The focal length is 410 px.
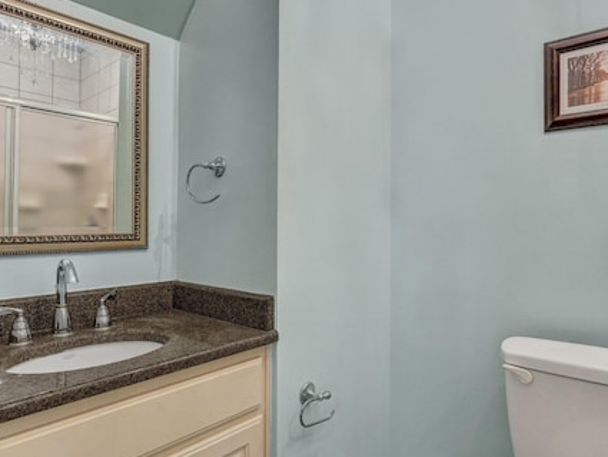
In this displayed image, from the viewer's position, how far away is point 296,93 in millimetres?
1366

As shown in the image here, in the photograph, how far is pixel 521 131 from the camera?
1.44 metres

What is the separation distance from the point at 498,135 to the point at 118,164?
1.39 meters

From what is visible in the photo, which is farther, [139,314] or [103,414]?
[139,314]

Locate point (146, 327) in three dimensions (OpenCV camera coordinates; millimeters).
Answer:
(-510, 323, 1376)

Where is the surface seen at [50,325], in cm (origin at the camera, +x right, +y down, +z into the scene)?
(-79, 30, 133)

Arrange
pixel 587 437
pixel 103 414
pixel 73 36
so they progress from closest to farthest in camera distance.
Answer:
pixel 103 414
pixel 587 437
pixel 73 36

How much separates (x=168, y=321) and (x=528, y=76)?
152 centimetres

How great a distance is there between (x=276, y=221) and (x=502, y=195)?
83 cm

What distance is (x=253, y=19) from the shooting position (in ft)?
4.59

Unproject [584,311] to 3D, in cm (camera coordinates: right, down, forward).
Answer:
(92, 27, 131)

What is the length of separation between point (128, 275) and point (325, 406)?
0.87 metres

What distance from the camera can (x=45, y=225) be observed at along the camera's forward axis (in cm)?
136

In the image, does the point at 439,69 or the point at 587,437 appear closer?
the point at 587,437

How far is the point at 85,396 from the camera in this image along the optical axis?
2.91 feet

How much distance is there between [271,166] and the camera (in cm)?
132

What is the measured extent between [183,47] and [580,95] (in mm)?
1452

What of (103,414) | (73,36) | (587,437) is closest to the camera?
(103,414)

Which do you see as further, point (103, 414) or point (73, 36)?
point (73, 36)

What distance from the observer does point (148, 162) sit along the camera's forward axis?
1.61 m

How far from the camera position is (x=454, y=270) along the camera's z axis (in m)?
1.60

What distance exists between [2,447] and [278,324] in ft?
2.34

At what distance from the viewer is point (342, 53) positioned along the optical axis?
156 cm
